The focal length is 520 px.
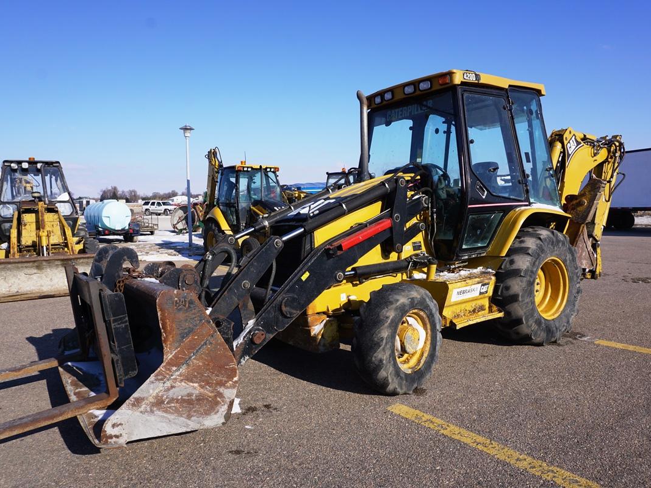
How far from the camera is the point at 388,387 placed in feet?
13.6

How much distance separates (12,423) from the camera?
3119 mm

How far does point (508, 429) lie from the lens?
365 centimetres

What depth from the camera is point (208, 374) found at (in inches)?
137

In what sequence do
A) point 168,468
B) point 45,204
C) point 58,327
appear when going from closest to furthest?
point 168,468 → point 58,327 → point 45,204

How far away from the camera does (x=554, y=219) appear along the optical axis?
6.31 metres

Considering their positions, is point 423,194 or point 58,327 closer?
point 423,194

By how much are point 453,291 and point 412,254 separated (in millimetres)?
569

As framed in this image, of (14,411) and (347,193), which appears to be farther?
(347,193)

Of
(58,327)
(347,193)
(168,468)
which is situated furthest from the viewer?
(58,327)

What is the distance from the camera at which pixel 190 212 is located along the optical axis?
18.7 meters

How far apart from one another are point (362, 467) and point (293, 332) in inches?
63.8

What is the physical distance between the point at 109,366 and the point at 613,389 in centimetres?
395

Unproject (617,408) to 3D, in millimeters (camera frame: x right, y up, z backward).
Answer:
(2220, -1249, -3914)

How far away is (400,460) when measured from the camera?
3.28 meters

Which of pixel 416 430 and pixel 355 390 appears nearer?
pixel 416 430

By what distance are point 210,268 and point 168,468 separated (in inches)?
60.9

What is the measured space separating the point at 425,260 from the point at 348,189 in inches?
42.6

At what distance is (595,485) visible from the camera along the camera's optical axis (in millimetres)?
2926

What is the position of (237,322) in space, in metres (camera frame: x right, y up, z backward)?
(-0.93, -0.83, -5.52)

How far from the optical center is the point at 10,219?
11.4 m

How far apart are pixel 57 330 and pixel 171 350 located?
4.21m

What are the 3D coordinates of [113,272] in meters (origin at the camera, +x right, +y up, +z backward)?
(-1.81, -0.25, -4.50)
